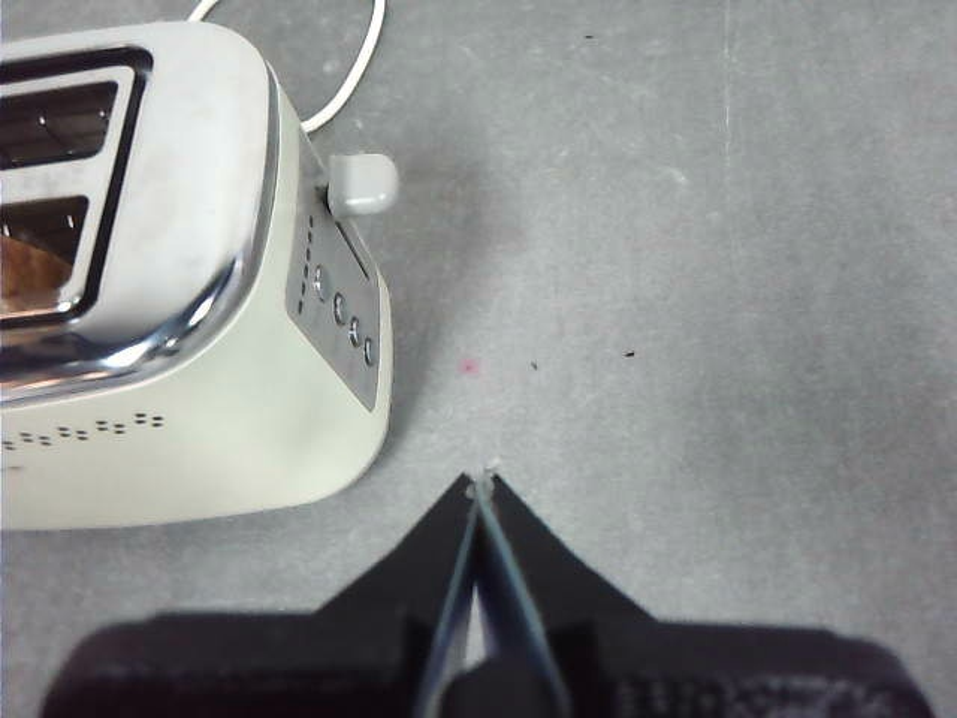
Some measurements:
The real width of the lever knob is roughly 2.9 centimetres.
